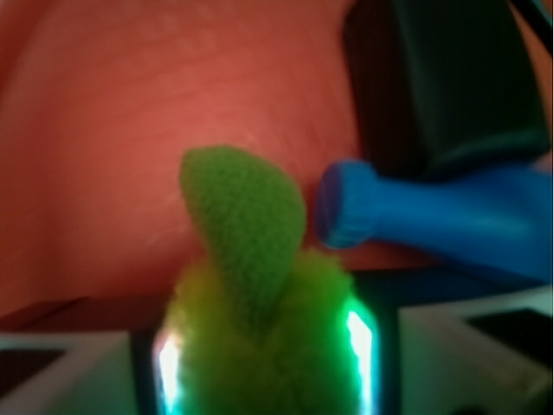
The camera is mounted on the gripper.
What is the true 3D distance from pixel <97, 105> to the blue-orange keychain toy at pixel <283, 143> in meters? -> I can't see the blue-orange keychain toy here.
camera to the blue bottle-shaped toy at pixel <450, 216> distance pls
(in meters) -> Somewhere near 0.057 meters.
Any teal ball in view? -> no
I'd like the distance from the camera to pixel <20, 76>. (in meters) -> I'd say 0.073 meters.
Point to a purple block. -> No purple block in view, so I can't say.
